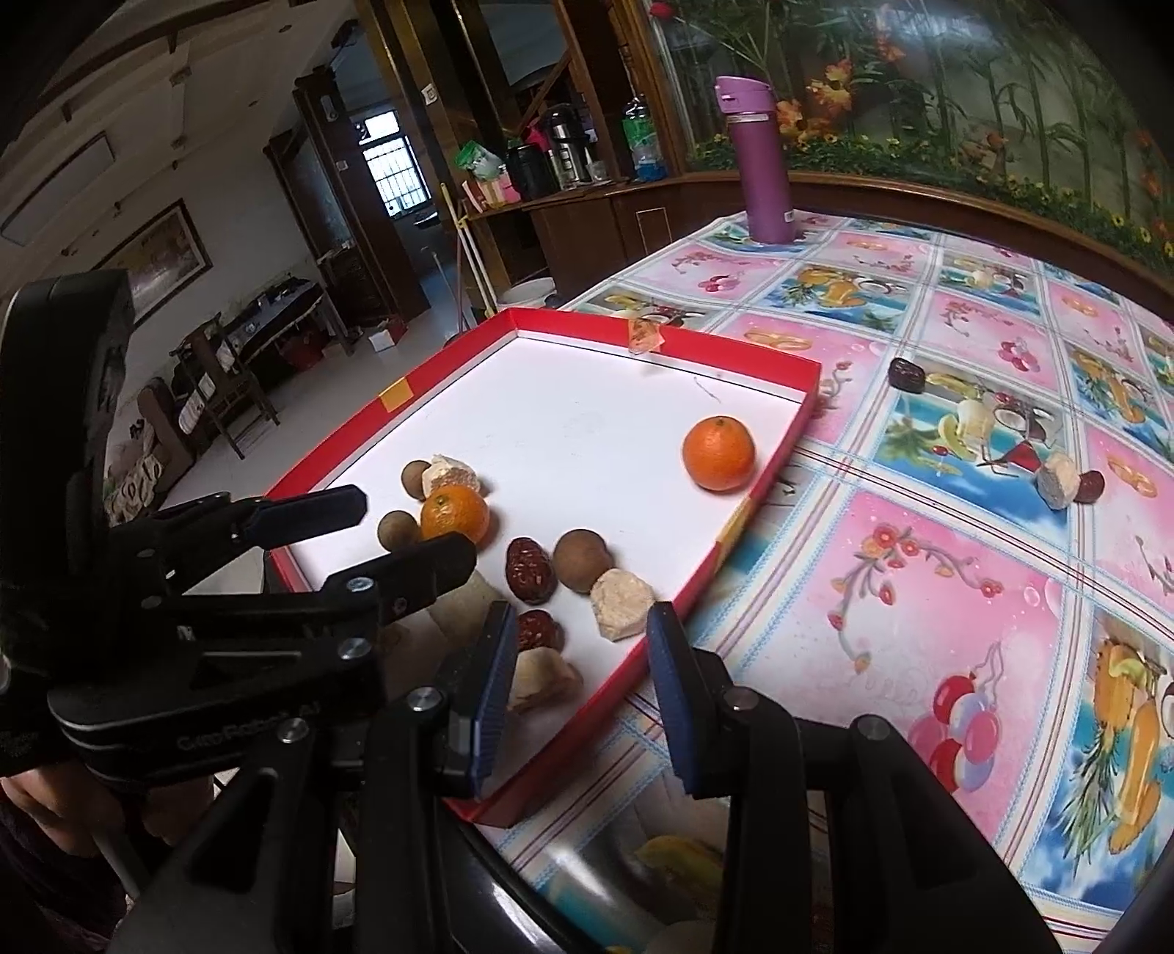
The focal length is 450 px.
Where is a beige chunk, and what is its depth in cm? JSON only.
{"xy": [621, 597], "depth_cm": 16.1}
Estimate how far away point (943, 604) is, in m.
0.132
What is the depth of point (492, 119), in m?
1.564
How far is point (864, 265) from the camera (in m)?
0.361
